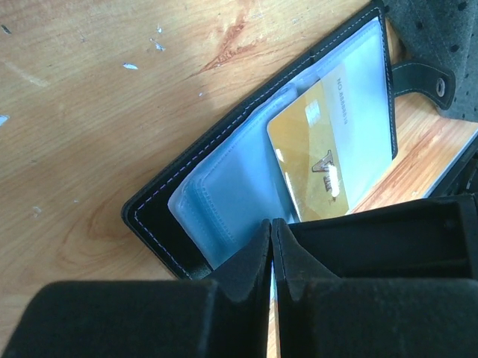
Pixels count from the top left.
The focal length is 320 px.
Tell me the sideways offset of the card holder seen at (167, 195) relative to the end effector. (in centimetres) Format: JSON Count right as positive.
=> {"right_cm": -3.5}
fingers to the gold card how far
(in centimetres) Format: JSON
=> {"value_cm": 4.4}
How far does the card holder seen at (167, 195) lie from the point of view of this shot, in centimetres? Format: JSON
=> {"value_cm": 10.9}
